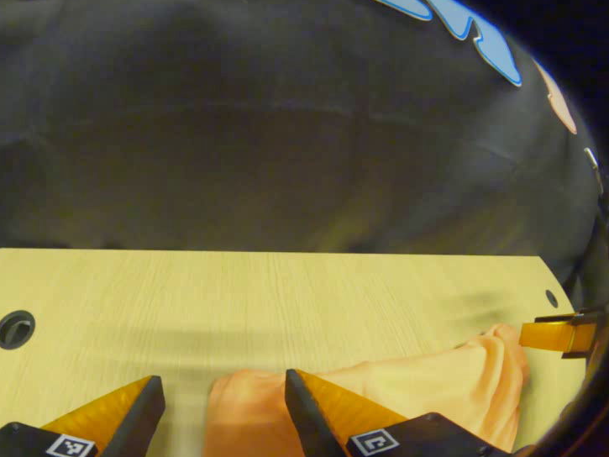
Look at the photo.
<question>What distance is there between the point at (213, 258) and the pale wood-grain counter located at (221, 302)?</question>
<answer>I'd say 7.6 cm.</answer>
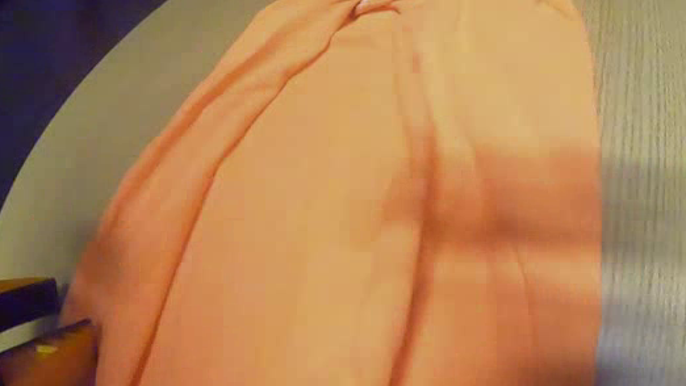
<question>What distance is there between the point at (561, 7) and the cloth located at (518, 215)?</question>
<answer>I'd say 16.7 cm.</answer>
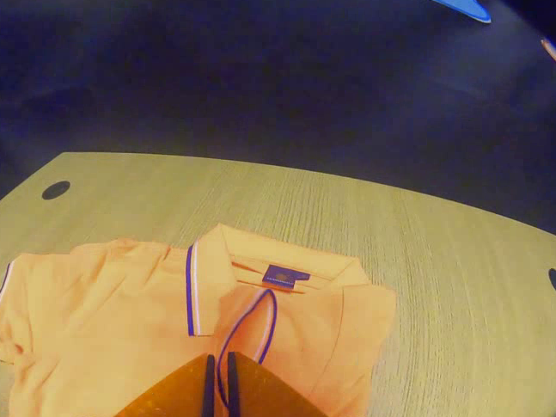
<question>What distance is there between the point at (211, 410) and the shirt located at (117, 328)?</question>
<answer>I'd say 15.0 cm.</answer>
